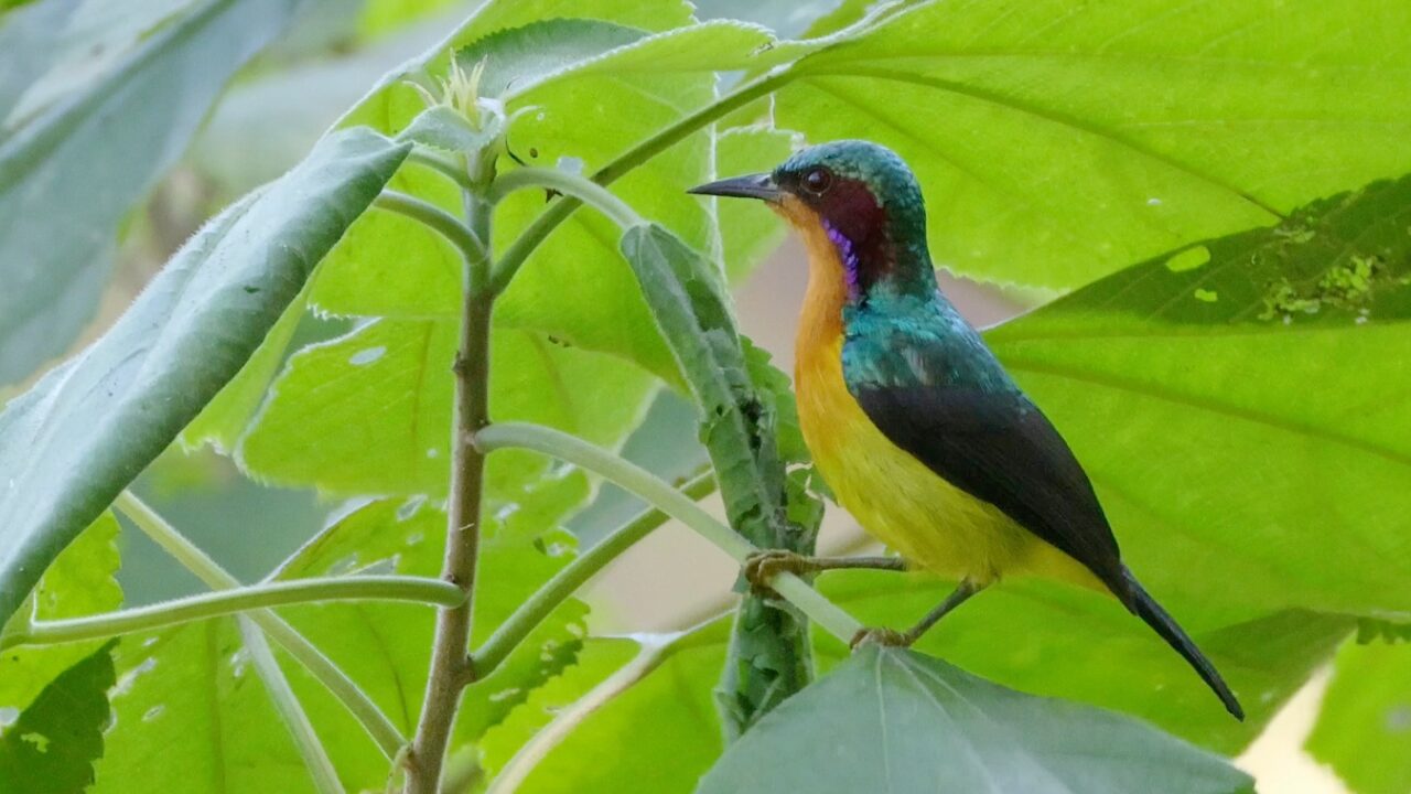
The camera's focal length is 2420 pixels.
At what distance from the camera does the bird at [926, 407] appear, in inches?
Approx. 13.4 inches
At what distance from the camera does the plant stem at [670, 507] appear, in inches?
Approx. 11.6 inches
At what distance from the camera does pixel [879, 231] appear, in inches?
Approx. 14.1 inches
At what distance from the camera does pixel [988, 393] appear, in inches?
Approx. 13.4 inches
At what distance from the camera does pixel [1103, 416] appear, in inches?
Approx. 14.3 inches
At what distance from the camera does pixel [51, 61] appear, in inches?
Approx. 16.3 inches
